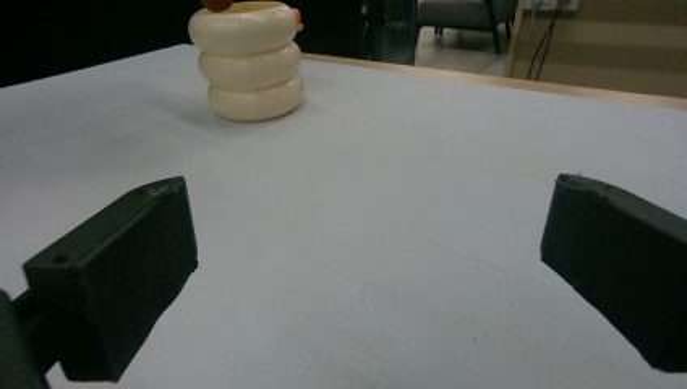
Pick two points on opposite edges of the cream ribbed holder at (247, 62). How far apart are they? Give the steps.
Real span ≈ 9.7 cm
Edge pixels: (197, 63), (299, 60)
Span in pixels = √((299 − 197)² + (63 − 60)²) = 102 px
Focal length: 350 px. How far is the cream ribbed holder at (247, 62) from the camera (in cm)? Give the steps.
Distance = focal length × real span / span in pixels = 350 × 9.7 / 102 = 33.3 cm
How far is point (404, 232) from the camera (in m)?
0.211
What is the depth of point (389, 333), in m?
0.157
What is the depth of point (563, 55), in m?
1.313
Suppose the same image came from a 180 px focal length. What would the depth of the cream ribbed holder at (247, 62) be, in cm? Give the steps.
Distance = focal length × real span / span in pixels = 180 × 9.7 / 102 = 17.1 cm
